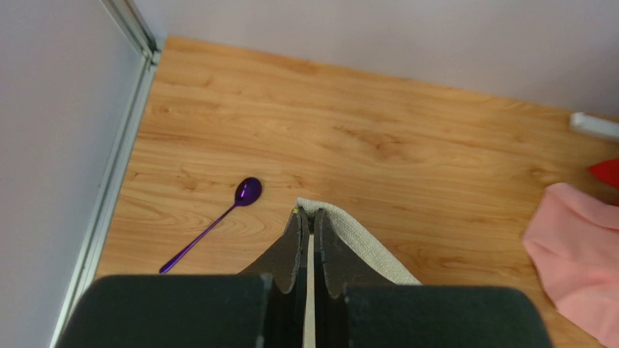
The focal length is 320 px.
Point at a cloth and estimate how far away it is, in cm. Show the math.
Position in the image: (570, 240)
Opposite edges: (571, 186), (571, 320)
Size in pixels = 320 - 186 = 134 px
Physical size ≈ 23.2 cm
Distance from the camera = focal length · physical size / size in pixels = 320 · 23.2 / 134 = 55.4 cm
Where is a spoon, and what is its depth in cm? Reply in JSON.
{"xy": [248, 192], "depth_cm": 51.2}
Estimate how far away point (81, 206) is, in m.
0.50
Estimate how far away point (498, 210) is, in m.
0.57
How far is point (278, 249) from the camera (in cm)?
9.5
